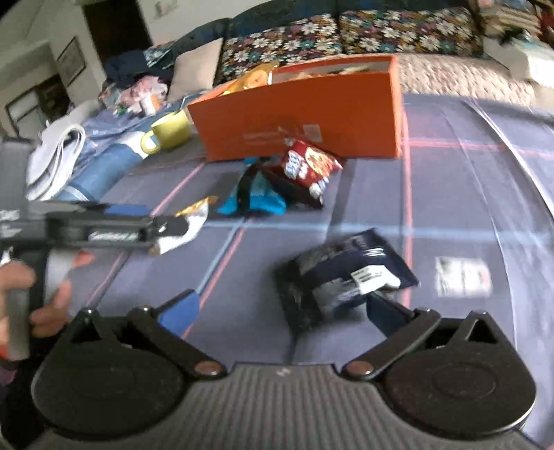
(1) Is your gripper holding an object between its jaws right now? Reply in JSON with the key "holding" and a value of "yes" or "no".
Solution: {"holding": "no"}
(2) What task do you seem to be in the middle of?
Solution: Picking up small wrapped packets
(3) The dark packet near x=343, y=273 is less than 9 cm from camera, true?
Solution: No.
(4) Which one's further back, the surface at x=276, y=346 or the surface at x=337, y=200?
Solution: My answer is the surface at x=337, y=200.
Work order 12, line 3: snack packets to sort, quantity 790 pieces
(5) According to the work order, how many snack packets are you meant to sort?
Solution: The work order says to sort 790 pieces.
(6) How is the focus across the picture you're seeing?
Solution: The middle of the table is fairly sharp, while the background and the nearest edges look soft and blurry.
